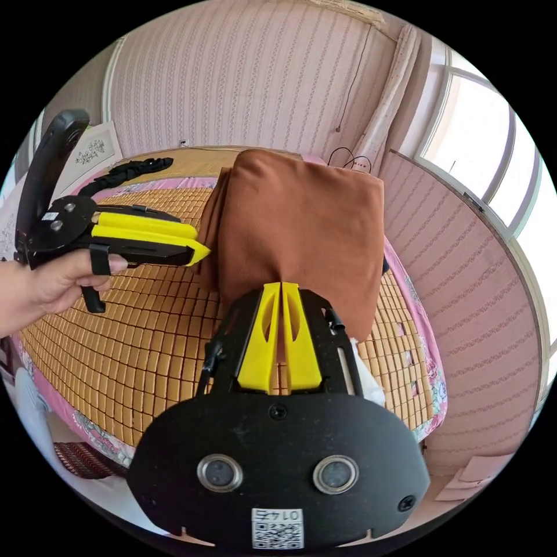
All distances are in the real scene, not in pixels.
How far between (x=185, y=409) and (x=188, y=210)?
0.565 meters

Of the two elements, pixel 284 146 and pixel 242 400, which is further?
pixel 284 146

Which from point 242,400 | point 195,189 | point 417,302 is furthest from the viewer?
point 195,189

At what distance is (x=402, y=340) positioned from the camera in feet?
1.028

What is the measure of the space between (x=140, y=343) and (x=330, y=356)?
32.4 centimetres

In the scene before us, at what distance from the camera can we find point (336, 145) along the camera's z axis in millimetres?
1133

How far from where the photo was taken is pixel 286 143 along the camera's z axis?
1140 mm

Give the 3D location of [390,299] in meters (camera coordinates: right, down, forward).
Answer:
(0.304, 0.039, 0.380)

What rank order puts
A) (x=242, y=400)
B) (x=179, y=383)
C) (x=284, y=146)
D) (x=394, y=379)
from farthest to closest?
(x=284, y=146)
(x=394, y=379)
(x=179, y=383)
(x=242, y=400)

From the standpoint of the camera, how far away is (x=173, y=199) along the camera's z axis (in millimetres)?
485

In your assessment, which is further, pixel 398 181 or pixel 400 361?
pixel 398 181

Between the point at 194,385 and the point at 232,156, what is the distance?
120.5 centimetres

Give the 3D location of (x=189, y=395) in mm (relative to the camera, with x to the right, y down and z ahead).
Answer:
(-140, 172, 196)

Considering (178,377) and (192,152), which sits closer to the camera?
(178,377)

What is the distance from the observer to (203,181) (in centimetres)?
59.2

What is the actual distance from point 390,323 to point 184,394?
1.466 ft

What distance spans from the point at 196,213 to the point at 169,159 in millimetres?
738

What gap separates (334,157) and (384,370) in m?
1.725

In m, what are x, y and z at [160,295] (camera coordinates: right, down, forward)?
(-0.244, 0.023, 0.283)

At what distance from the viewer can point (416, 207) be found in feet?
2.614

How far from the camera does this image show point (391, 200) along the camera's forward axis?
3.388ft

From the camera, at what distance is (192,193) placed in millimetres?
521

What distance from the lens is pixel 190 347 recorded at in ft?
0.789
